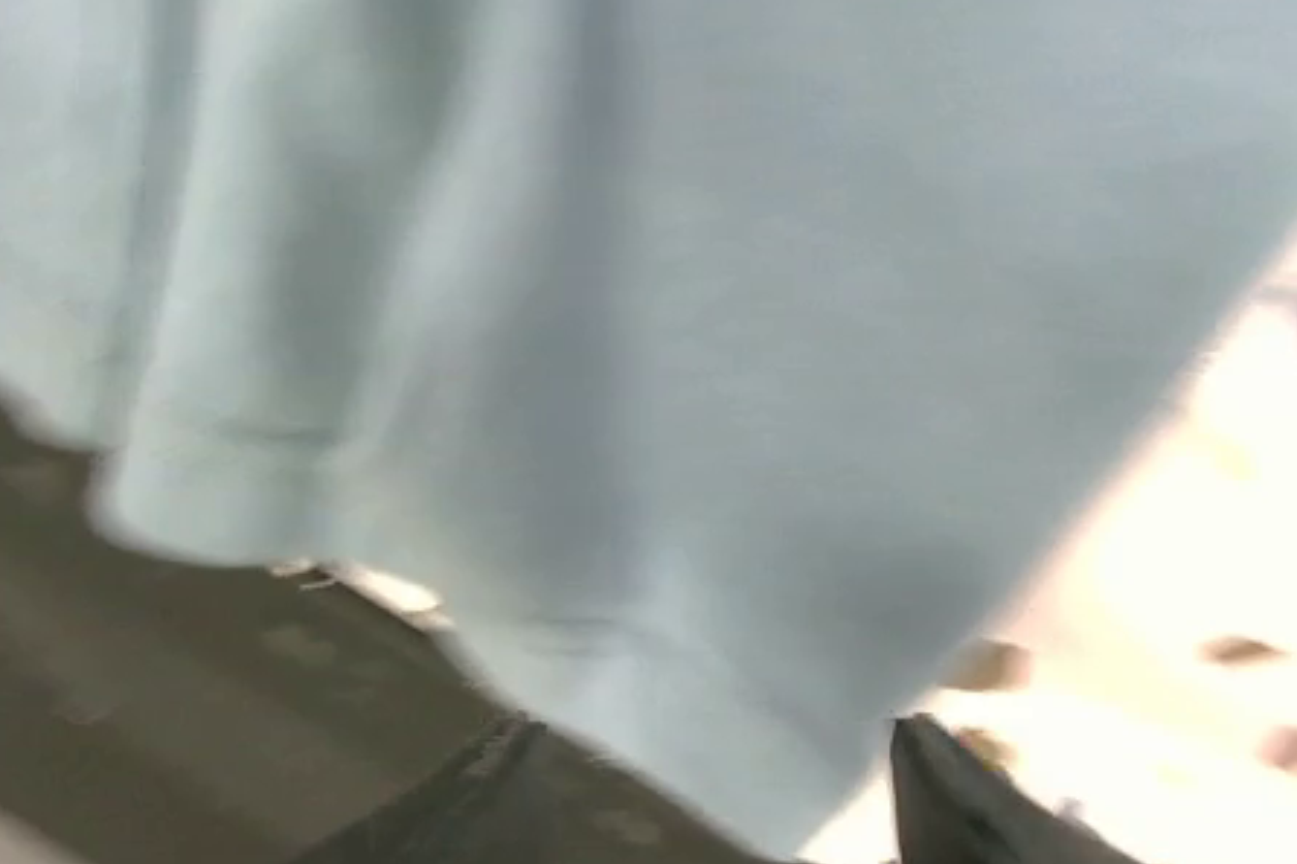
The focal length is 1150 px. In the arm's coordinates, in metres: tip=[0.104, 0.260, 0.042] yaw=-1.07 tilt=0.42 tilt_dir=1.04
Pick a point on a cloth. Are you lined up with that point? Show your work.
Cloth: pixel (681, 277)
Going straight down, the gripper lands at: (769, 608)
Error right in the picture: about -0.012 m
Error up in the picture: about 0.050 m
Picture right, in the arm's axes = (cos(yaw), sin(yaw)) = (cos(-1.07), sin(-1.07)) = (0.480, -0.877)
Picture up, in the arm's axes = (-sin(yaw), cos(yaw)) = (0.877, 0.480)
Move = error right * picture right + error up * picture up = -0.012 * (0.480, -0.877) + 0.050 * (0.877, 0.480) = (0.038, 0.035) m
New position = tip + move = (0.104, 0.260) + (0.038, 0.035) = (0.142, 0.295) m
Distance to move = sqrt(0.038^2 + 0.035^2) = 0.052 m
Lined up (within 0.02 m)? 0.052 >= 0.02, so no
